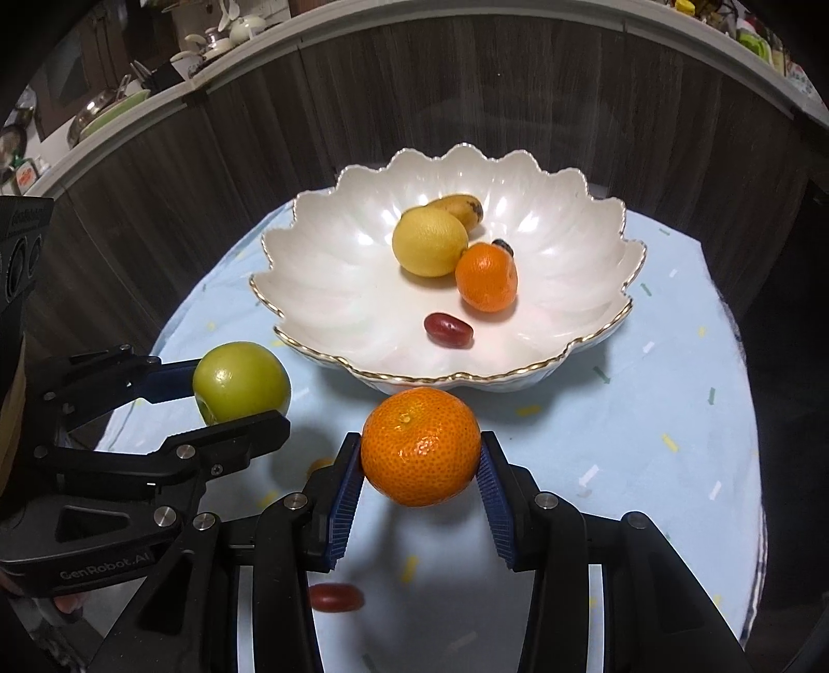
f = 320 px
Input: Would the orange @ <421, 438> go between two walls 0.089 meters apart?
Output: yep
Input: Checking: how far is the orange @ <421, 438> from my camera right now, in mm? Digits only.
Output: 99
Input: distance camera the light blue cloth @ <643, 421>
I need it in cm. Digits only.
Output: 16.1
